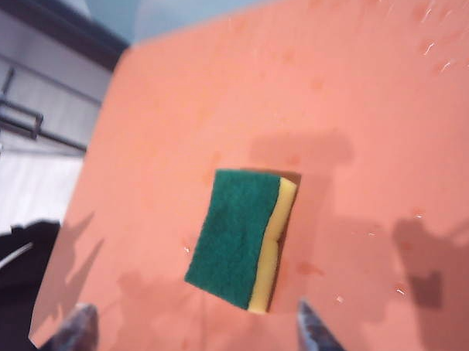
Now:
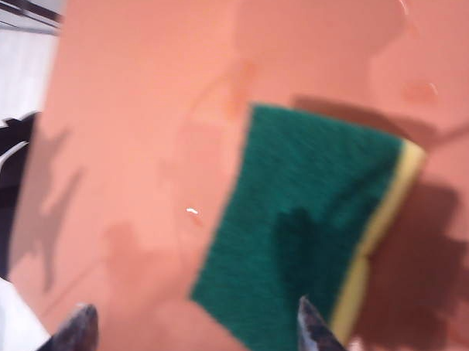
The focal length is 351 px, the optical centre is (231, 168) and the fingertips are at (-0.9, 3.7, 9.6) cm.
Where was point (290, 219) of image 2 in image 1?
[236, 224]
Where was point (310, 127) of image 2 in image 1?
[242, 177]
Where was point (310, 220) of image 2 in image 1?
[245, 222]
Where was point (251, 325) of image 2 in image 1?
[219, 282]
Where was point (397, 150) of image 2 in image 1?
[279, 182]
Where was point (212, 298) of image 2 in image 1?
[197, 275]
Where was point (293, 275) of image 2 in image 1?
[239, 251]
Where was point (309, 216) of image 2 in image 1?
[245, 220]
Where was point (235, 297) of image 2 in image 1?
[209, 271]
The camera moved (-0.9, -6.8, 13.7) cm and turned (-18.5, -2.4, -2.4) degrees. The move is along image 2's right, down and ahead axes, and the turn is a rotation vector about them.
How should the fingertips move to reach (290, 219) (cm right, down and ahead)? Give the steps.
In image 1: (236, 224)
Lens distortion: small
Corrected for the turn = (236, 224) rotated by (18.5, 2.4, 2.4) degrees = (251, 110)
Parallax in y = 110 - 219 = -109 px
Pixels from centre = 110 - 168 = -58 px
Depth = (focal length * move down - pixels from centre * move ahead) / parallax = (351 * (-6.8) - (-58) * 13.7) / (-109) = (-2386.8 - (-794.6)) / (-109) = -1592.2 / (-109) = 14.6 cm
Right of the camera = (x - centre x) * depth / focal length = (290 - 231) * 14.6 / 351 = 2.5 cm
Down from the camera = (y - centre y) * depth / focal length = (219 - 168) * 14.6 / 351 = 2.1 cm
Offset = (right, down, depth) - fingertips = (2.5, 2.1, 14.6) - (-0.9, 3.7, 9.6) = (3.4, -1.6, 5.0) cm
Between the fingers? no
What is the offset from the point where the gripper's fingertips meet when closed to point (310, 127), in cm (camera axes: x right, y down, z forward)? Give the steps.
In image 1: (242, 177)
Lens distortion: small
Corrected for the turn = (242, 177) rotated by (18.5, 2.4, 2.4) degrees = (260, 61)
Parallax in y = 61 - 127 = -66 px
Pixels from centre = 61 - 168 = -107 px
Depth = (focal length * move down - pixels from centre * move ahead) / parallax = (351 * (-6.8) - (-107) * 13.7) / (-66) = (-2386.8 - (-1465.9)) / (-66) = -920.9 / (-66) = 14.0 cm
Right of the camera = (x - centre x) * depth / focal length = (310 - 231) * 14.0 / 351 = 3.2 cm
Down from the camera = (y - centre y) * depth / focal length = (127 - 168) * 14.0 / 351 = -1.6 cm
Offset = (right, down, depth) - fingertips = (3.2, -1.6, 14.0) - (-0.9, 3.7, 9.6) = (4.1, -5.3, 4.4) cm
Between the fingers? no
